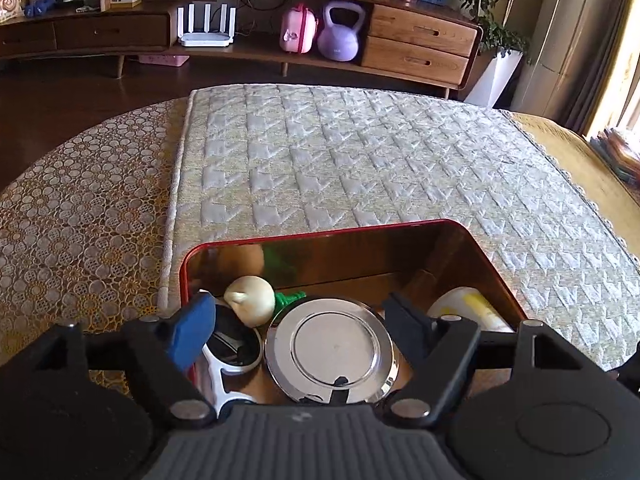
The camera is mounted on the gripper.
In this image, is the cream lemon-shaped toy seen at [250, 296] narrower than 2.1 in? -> yes
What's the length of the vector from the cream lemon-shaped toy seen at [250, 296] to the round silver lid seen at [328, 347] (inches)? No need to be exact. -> approx. 2 in
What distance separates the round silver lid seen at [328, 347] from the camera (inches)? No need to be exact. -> approx. 8 in
